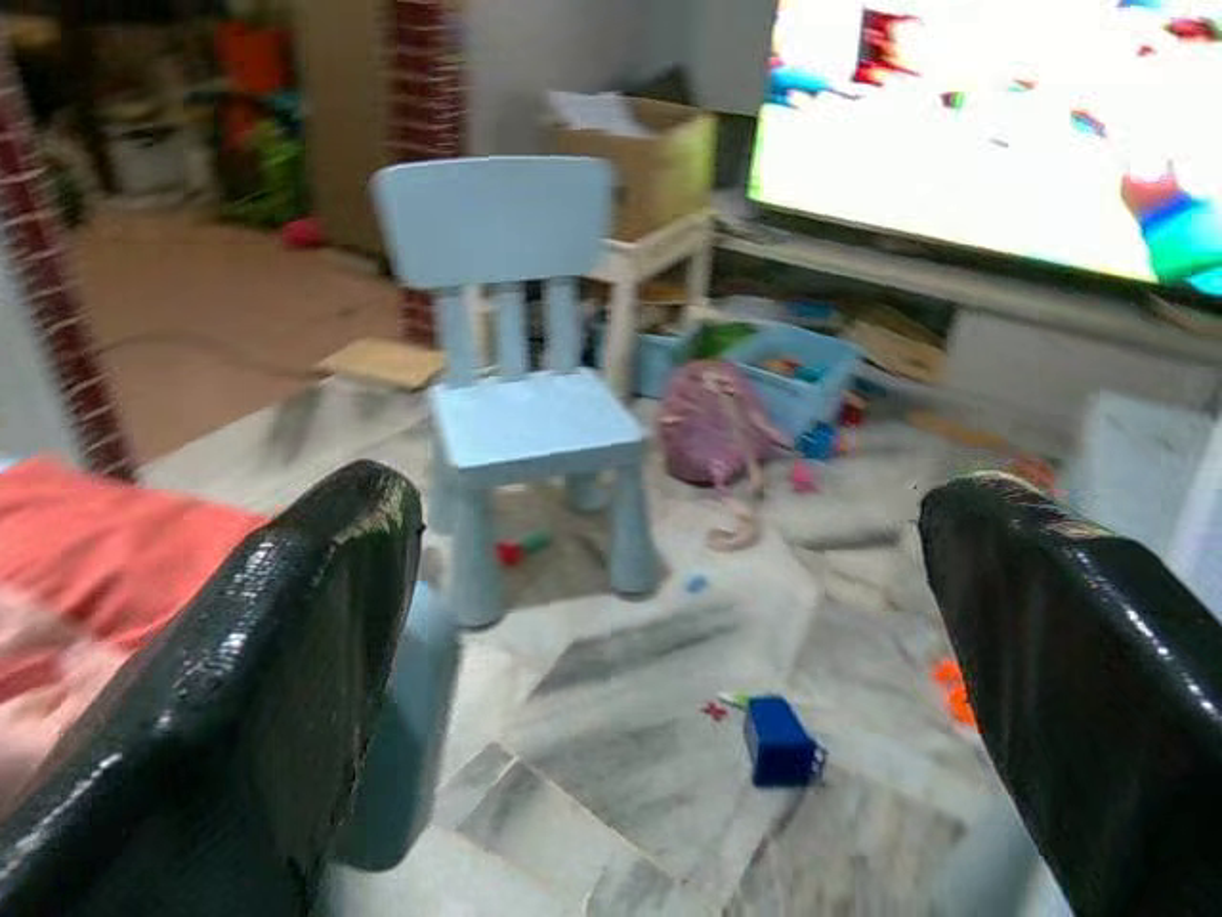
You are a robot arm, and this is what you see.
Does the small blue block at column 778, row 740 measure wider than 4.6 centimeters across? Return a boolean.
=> true
